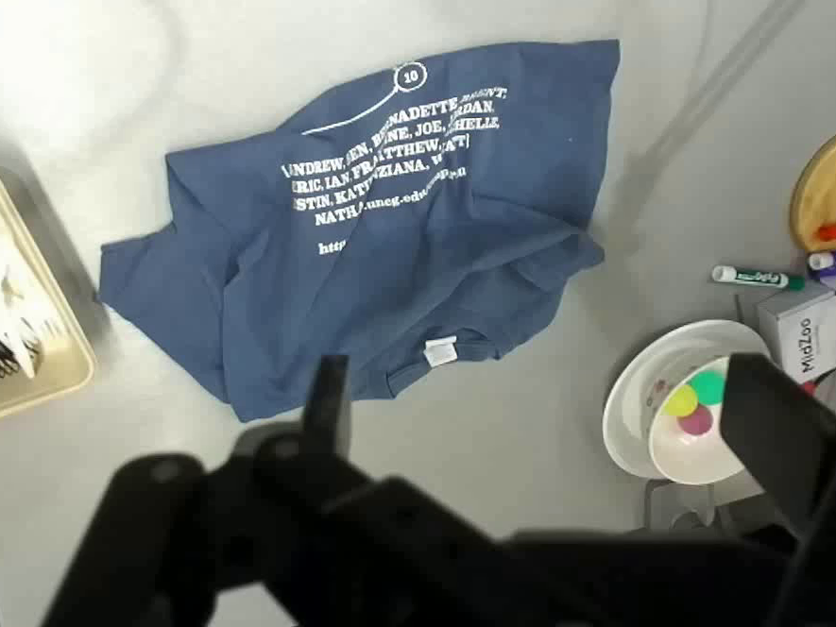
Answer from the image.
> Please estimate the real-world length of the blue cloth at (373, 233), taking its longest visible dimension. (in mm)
492
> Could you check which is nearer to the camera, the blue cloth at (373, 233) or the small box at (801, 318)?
blue cloth
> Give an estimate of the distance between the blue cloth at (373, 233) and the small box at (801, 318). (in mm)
527
